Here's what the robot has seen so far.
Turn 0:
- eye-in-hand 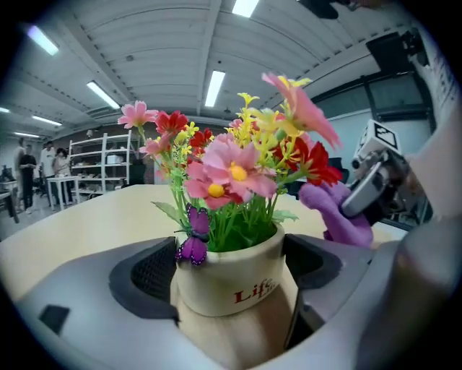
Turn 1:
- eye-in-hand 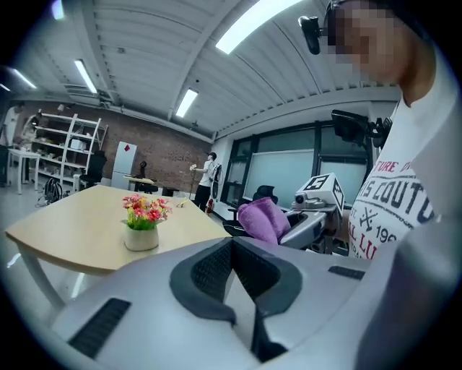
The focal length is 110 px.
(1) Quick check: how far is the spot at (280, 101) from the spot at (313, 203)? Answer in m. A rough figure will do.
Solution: 2.6 meters.
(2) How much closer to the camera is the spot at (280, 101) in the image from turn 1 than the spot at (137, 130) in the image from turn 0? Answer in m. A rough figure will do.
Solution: 1.0 meters.
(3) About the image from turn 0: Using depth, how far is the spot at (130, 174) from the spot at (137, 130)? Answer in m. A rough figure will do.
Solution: 1.7 meters.
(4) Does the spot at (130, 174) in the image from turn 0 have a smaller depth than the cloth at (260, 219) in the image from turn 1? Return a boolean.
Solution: False
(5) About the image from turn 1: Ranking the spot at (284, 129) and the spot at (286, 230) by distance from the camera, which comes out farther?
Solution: The spot at (284, 129).
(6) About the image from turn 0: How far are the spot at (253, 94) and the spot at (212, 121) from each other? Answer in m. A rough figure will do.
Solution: 1.6 meters.
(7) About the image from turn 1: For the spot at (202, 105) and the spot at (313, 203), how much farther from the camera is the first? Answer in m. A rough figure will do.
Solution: 2.4 meters.
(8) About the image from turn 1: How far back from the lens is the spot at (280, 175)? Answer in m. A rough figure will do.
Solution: 2.3 meters.
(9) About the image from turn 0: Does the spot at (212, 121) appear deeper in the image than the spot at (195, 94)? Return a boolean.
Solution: True
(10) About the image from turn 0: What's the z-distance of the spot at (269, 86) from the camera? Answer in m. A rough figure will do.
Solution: 2.0 meters.
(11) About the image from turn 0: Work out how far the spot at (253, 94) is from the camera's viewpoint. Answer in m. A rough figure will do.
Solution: 2.4 meters.
